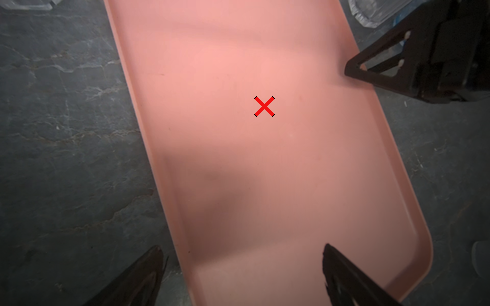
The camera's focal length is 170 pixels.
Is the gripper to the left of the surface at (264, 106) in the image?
Yes.

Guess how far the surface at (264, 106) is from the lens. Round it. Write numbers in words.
Eighteen centimetres.

